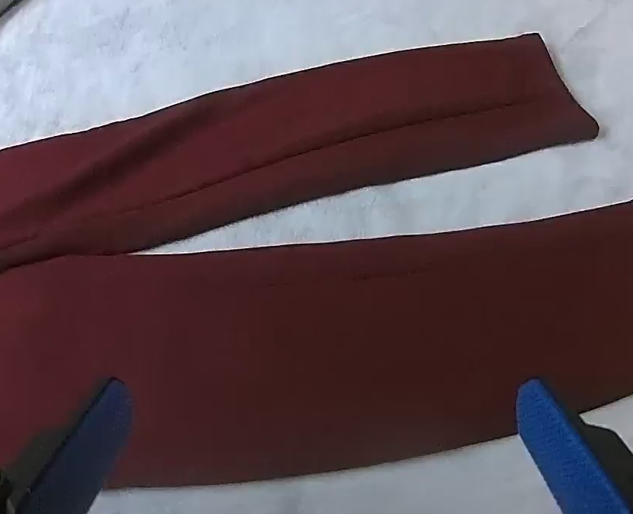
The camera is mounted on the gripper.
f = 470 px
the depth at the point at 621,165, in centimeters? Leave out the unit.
32.7

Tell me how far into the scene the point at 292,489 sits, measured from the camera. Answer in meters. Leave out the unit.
0.258

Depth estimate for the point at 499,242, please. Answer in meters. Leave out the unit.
0.310

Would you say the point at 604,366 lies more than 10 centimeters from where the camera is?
yes

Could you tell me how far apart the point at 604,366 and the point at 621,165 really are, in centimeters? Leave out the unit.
17.5

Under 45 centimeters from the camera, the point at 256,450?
yes

